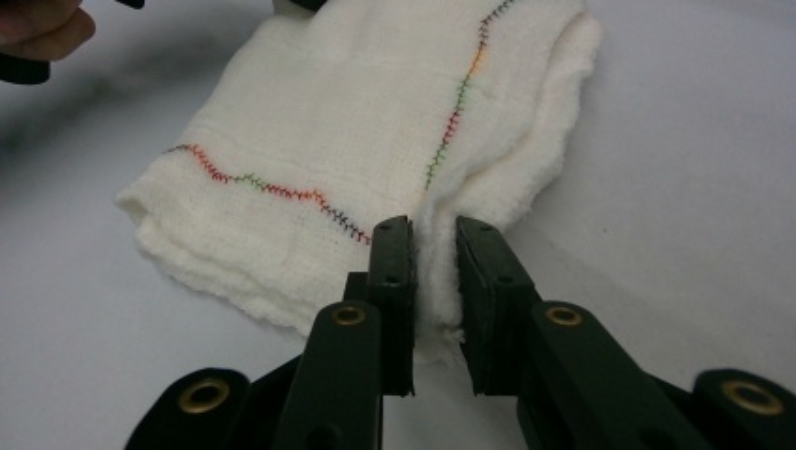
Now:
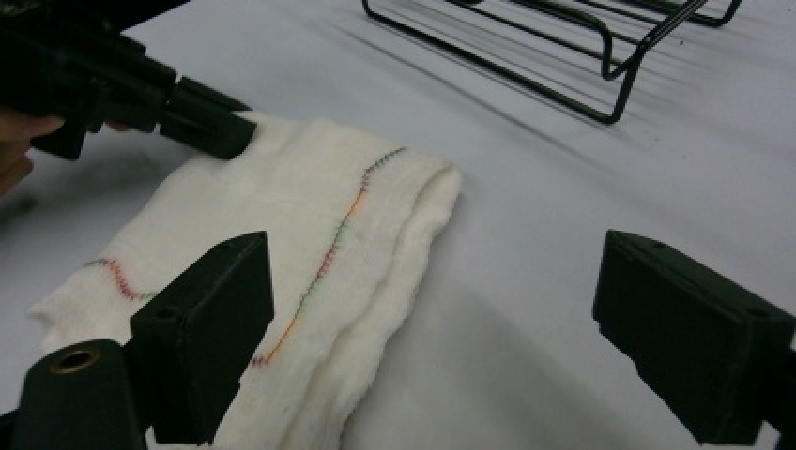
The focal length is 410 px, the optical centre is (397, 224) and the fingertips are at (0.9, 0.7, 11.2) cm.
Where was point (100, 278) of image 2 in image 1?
[185, 164]
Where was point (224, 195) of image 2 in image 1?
[311, 65]
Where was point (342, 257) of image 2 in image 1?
[471, 118]
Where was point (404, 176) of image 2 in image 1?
[532, 25]
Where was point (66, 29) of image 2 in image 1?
out of view
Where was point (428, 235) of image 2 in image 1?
[575, 84]
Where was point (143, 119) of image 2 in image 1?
out of view
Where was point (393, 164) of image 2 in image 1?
[515, 11]
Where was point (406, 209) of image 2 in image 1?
[540, 61]
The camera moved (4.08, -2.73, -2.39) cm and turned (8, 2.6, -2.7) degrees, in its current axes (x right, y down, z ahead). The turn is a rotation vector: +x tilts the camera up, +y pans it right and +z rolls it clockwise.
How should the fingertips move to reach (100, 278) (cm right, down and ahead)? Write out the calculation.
In image 1: (185, 164)
Lens distortion: small
Corrected for the turn = (185, 164) rotated by (-8, -2.6, 2.7) degrees = (165, 210)
Parallax in y = 210 − 278 = -68 px
Pixels from centre = 210 − 224 = -14 px
Depth = (focal length × move down − pixels from centre × move ahead) ÷ parallax = (410 × (-2.73) − (-14) × (-2.39)) ÷ (-68) = (-1119.3 − 33.46) ÷ (-68) = -1152.76 ÷ (-68) = 17.0 cm
Right of the camera ≈ -12.5 cm
Down from the camera ≈ 2.2 cm
From the fingertips = (right, down, depth) − fingertips = (-12.5, 2.2, 17.0) − (0.9, 0.7, 11.2) = (-13.4, 1.5, 5.8) cm
Is that point where the fingertips would close? no
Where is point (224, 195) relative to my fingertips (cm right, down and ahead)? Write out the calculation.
In image 1: (311, 65)
Lens distortion: small
Corrected for the turn = (311, 65) rotated by (-8, -2.6, 2.7) degrees = (302, 123)
Parallax in x = 302 − 224 = 78 px
Pixels from centre = 302 − 397 = -95 px
Depth = (focal length × move right − pixels from centre × move ahead) ÷ parallax = (410 × 4.08 − (-95) × (-2.39)) ÷ 78 = (1672.8 − 227.05) ÷ 78 = 1445.75 ÷ 78 = 18.5 cm
Right of the camera = (x − centre x) × depth ÷ focal length = (224 − 397) × 18.5 ÷ 410 = -7.8 cm
Down from the camera = (y − centre y) × depth ÷ focal length = (195 − 224) × 18.5 ÷ 410 = -1.3 cm
From the fingertips = (right, down, depth) − fingertips = (-7.8, -1.3, 18.5) − (0.9, 0.7, 11.2) = (-8.7, -2.0, 7.3) cm
Is that point where the fingertips would close? no
